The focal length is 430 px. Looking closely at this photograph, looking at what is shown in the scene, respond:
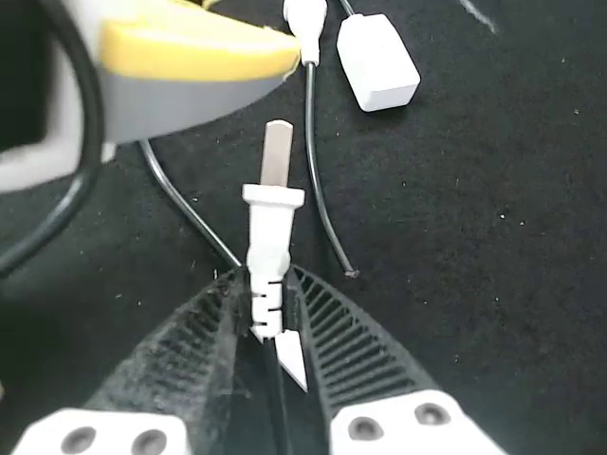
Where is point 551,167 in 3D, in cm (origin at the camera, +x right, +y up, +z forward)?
(14.0, 3.0, 24.0)

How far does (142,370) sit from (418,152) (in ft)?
0.62

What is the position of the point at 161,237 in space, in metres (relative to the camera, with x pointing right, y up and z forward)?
(-0.065, -0.007, 0.204)

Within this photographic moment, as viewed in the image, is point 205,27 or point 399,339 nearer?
point 205,27

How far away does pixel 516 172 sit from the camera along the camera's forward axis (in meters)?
0.24

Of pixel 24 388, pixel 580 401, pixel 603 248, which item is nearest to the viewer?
pixel 24 388

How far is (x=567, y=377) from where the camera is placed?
204 mm

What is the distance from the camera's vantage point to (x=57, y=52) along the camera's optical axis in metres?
0.07

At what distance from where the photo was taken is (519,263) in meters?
0.22

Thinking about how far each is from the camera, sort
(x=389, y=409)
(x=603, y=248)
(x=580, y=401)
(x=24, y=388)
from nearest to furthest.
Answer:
(x=389, y=409) < (x=24, y=388) < (x=580, y=401) < (x=603, y=248)

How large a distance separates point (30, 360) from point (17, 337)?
0.01 m

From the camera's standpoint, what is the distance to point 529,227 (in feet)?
0.74

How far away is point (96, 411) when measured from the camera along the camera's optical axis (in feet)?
0.24

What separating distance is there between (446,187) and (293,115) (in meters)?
0.09

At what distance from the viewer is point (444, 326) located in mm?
205

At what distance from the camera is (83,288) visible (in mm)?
193

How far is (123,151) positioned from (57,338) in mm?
92

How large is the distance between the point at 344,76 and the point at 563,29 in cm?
15.2

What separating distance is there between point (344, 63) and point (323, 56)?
0.047 feet

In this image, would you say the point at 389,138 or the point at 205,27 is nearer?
the point at 205,27

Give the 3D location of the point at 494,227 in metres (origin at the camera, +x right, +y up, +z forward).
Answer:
(0.102, -0.003, 0.224)

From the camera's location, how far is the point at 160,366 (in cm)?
8.7
